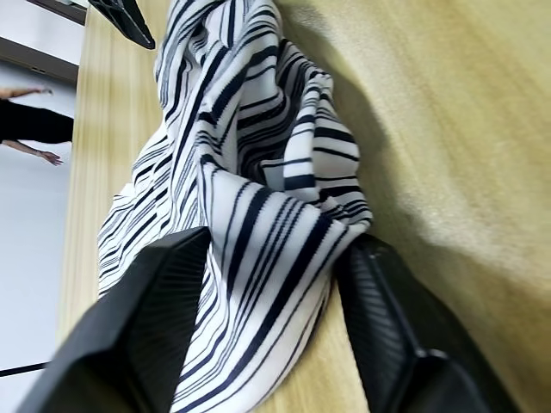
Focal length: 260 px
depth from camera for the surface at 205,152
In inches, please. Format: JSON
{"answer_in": 4.1}
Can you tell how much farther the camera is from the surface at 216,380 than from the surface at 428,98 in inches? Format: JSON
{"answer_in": 1.2}
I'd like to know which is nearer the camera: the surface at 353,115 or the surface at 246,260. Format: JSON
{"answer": "surface at 246,260"}
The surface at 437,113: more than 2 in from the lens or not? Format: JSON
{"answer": true}
